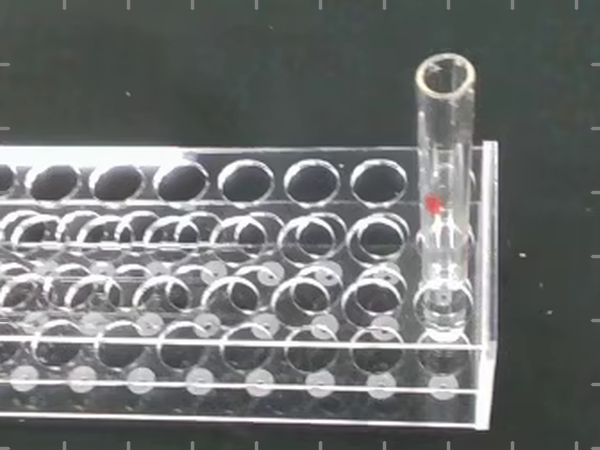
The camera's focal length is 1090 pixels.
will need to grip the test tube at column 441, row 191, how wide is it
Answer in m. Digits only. 0.015
